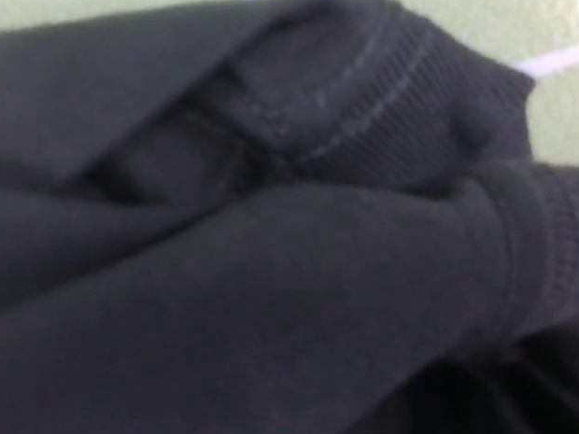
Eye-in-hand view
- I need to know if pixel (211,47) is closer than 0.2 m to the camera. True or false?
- true
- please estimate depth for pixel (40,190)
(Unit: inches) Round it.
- The depth is 4 in.
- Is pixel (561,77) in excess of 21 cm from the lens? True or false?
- false
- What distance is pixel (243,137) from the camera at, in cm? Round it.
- Somewhere near 11 cm.
